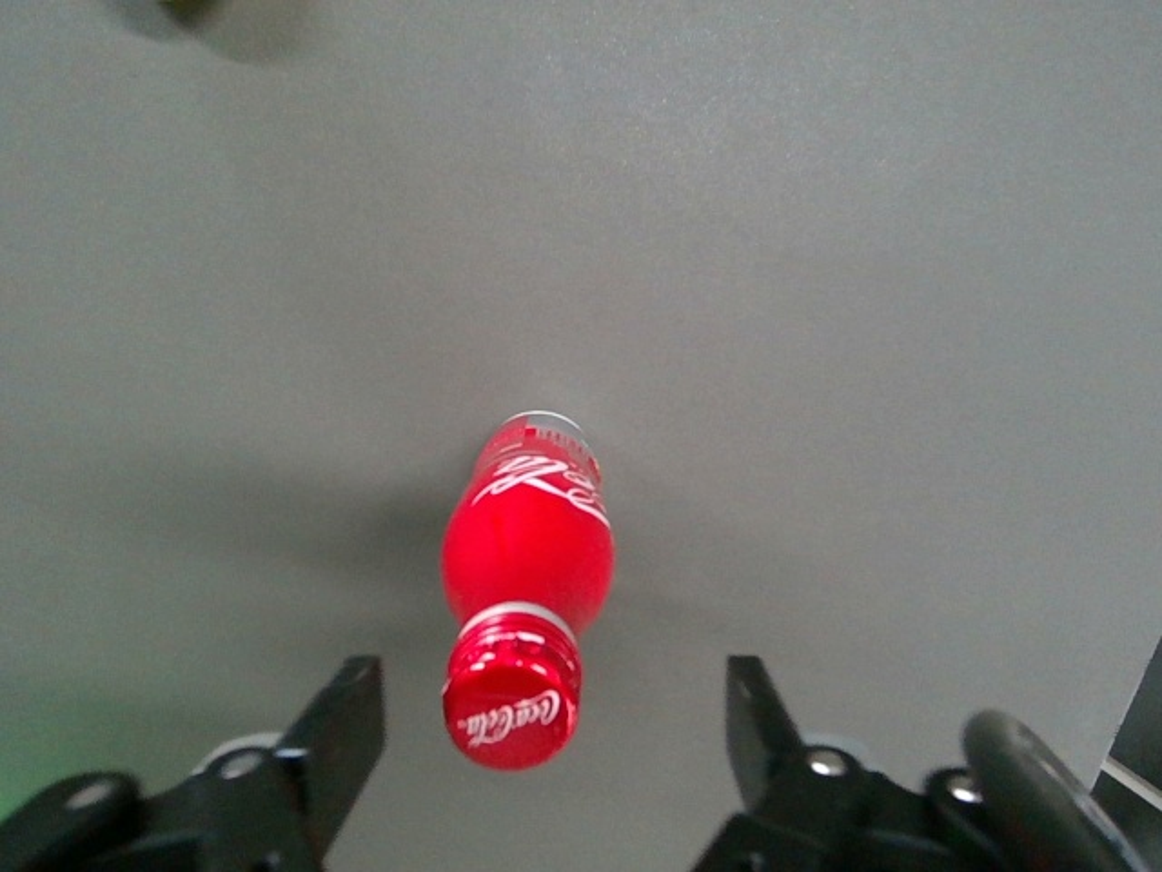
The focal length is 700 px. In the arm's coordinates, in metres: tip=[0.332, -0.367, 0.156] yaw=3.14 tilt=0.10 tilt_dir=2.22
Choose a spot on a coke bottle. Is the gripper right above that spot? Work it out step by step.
Coke bottle: pixel (527, 565)
Spot straight below the gripper: (545, 677)
Error right in the picture ≈ -0.004 m
Error up in the picture ≈ 0.021 m
Picture right, in the arm's axes = (cos(yaw), sin(yaw)) = (cos(3.14), sin(3.14)) = (-1.000, 0.002)
Picture up, in the arm's axes = (-sin(yaw), cos(yaw)) = (-0.002, -1.000)
Move = error right × picture right + error up × picture up = -0.004 × (-1.000, 0.002) + 0.021 × (-0.002, -1.000) = (0.004, -0.021) m
Target = tip + move = (0.332, -0.367) + (0.004, -0.021) = (0.336, -0.388) m
Distance to move = √(0.004² + (-0.021)²) = 0.021 m
Lined up (within 0.02 m)? 0.021 ≥ 0.02, so no
